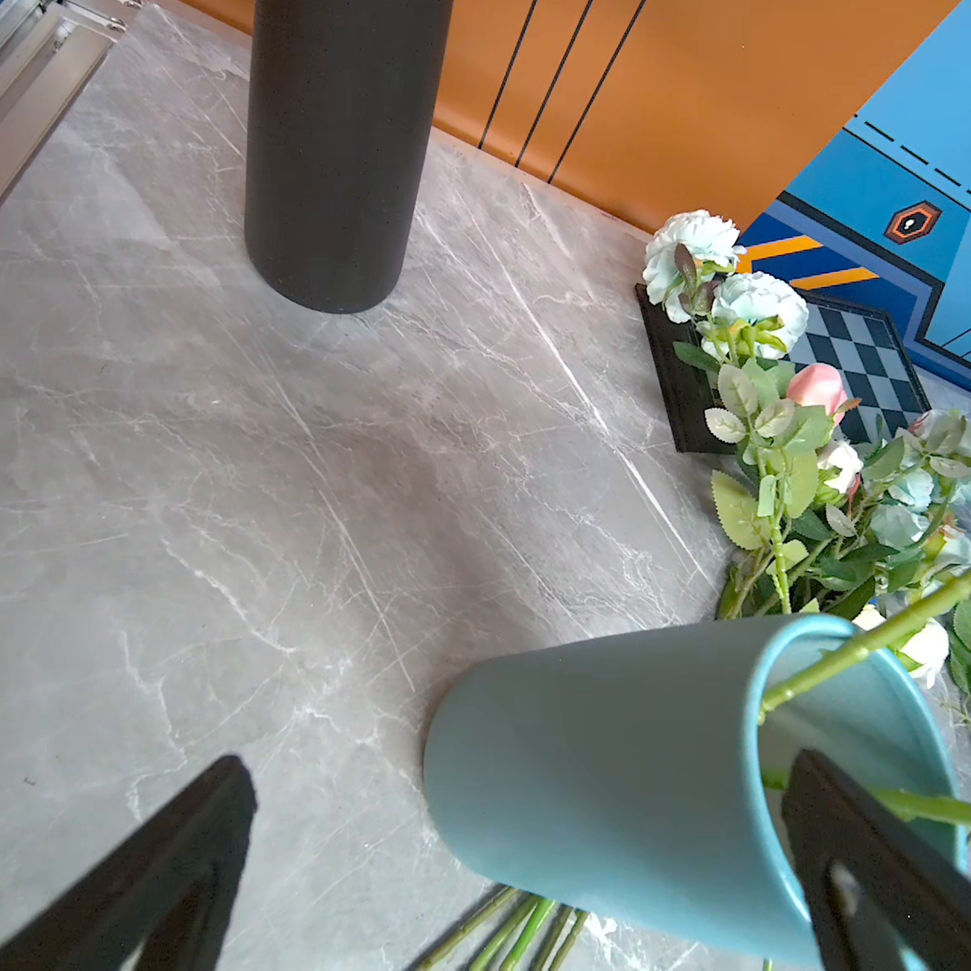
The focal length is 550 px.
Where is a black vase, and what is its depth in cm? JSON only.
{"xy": [346, 46], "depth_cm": 23.3}
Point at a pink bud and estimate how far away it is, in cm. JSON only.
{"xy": [816, 388], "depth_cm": 41.7}
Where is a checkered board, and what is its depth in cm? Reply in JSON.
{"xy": [849, 337], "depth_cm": 55.3}
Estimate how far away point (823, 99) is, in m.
0.46
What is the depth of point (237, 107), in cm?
39.6
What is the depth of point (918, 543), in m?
0.40
